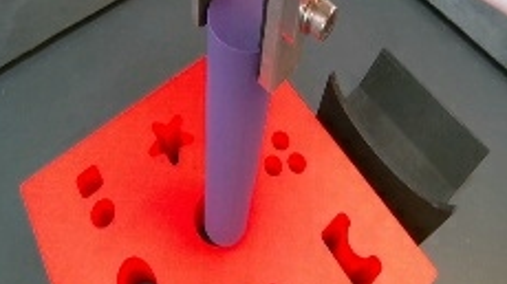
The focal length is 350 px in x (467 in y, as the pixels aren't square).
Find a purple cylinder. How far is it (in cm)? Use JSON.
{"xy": [236, 102], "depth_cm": 15.4}
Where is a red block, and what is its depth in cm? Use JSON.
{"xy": [322, 278], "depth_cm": 24.5}
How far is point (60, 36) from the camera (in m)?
0.408
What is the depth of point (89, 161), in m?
0.282
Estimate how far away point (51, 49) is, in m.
0.399
